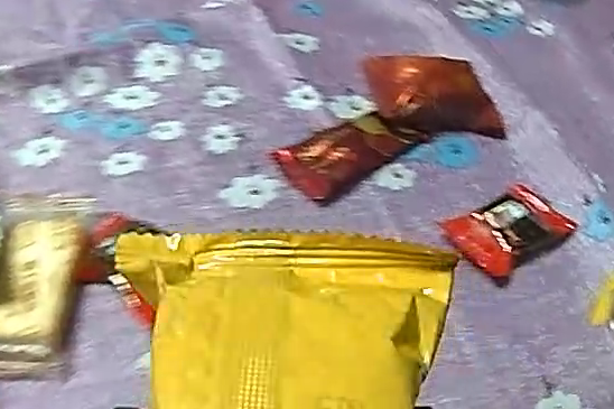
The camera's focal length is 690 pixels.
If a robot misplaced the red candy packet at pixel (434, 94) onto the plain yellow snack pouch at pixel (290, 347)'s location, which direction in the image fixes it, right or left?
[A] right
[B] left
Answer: [A]
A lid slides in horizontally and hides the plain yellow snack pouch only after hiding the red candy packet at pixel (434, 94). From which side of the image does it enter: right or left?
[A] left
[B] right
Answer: [B]
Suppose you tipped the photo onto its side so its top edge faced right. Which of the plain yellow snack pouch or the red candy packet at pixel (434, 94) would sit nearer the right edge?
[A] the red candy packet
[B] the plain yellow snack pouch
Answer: [A]
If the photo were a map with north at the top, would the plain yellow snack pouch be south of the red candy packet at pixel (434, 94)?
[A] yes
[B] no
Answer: [A]
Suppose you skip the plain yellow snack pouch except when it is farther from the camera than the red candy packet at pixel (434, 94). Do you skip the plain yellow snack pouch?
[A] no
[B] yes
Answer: [B]
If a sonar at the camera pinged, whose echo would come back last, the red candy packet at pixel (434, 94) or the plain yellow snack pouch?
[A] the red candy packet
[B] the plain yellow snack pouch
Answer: [A]
